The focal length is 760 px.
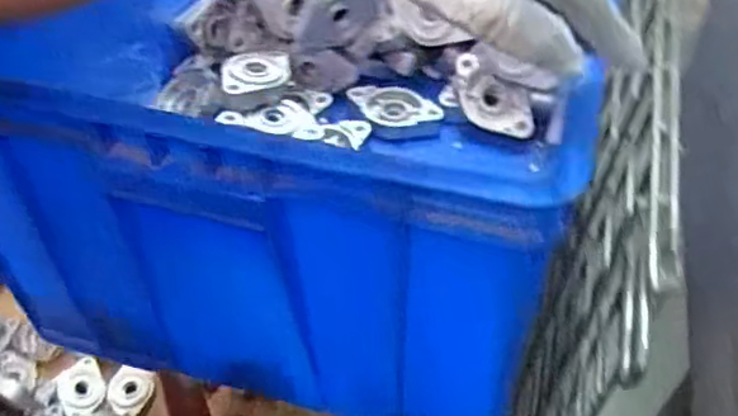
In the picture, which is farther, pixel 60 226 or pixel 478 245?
pixel 60 226

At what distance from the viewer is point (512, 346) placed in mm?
455

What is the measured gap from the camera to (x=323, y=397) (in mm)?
565

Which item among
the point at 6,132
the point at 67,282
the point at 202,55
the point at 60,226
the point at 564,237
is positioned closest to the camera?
the point at 564,237

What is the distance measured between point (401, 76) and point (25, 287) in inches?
17.58

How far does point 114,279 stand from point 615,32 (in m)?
0.376

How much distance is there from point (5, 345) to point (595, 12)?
3.515ft

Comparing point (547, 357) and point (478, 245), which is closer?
point (478, 245)

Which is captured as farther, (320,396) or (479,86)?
(479,86)

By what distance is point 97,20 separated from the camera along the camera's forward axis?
0.749 metres

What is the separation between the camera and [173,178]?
414 mm

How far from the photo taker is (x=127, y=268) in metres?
0.524

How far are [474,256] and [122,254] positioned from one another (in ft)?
0.818

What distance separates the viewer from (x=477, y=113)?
792mm

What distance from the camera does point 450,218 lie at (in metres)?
0.380

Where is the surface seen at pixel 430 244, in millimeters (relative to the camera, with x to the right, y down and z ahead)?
(32, 19, 399)

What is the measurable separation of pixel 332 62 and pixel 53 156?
0.418 meters

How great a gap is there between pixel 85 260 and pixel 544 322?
1.044 feet

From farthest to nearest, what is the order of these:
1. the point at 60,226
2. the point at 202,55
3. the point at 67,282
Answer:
1. the point at 202,55
2. the point at 67,282
3. the point at 60,226

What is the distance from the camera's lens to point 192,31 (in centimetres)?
75.2

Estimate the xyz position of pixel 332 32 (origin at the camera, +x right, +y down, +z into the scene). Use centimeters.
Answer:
(-3.8, -18.2, 78.8)

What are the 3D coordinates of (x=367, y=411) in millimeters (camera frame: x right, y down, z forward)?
(-1, 149, 555)

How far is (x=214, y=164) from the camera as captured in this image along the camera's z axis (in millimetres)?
410
